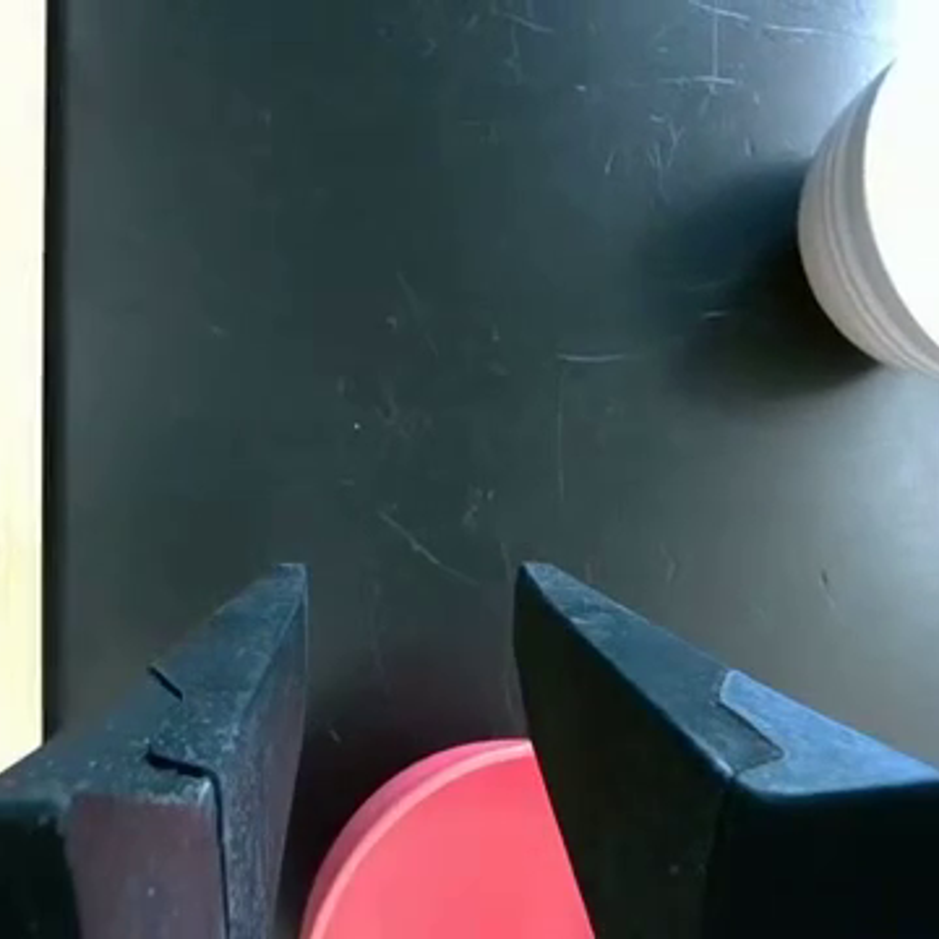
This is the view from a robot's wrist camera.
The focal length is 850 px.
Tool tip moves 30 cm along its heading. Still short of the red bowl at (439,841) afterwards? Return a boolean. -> False
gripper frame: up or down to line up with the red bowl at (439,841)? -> Move the gripper down.
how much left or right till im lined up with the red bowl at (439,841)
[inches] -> 0.8 in to the right or so.
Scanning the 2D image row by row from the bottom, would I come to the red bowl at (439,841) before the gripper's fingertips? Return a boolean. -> True.
